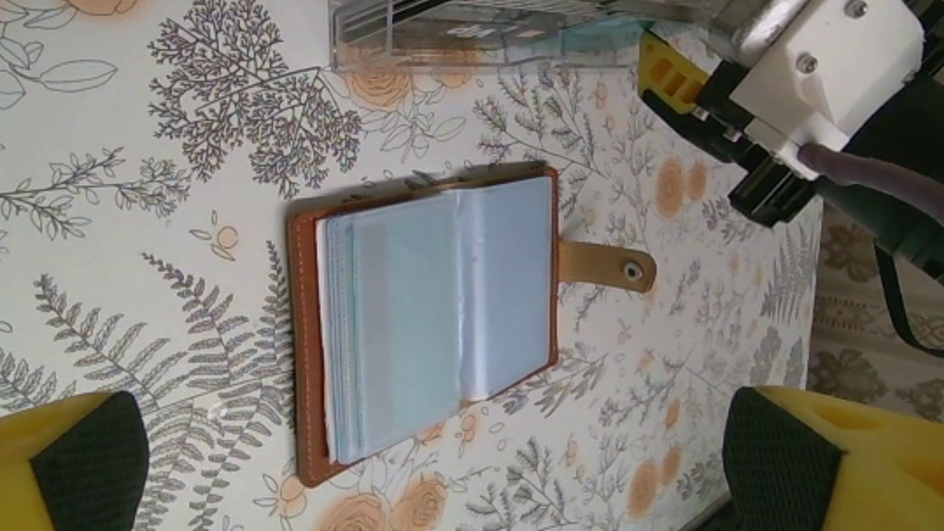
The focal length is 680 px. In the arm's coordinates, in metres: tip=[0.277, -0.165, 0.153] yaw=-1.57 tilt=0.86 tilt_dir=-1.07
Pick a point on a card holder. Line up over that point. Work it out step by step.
Card holder: at (619, 267)
Where the gripper would land: (79, 270)
Error right in the image ≈ 0.244 m
Error up in the image ≈ -0.036 m
Image right, in the arm's axes = (cos(yaw), sin(yaw)) = (cos(-1.57), sin(-1.57)) = (0.001, -1.000)
Image up, in the arm's axes = (-sin(yaw), cos(yaw)) = (1.000, 0.001)
Move = error right × image right + error up × image up = 0.244 × (0.001, -1.000) + (-0.036) × (1.000, 0.001) = (-0.036, -0.244) m
New position = tip + move = (0.277, -0.165) + (-0.036, -0.244) = (0.241, -0.409) m
Distance to move = √((-0.036)² + (-0.244)²) = 0.247 m
Lined up before the move (within 0.02 m)? 0.247 ≥ 0.02, so no
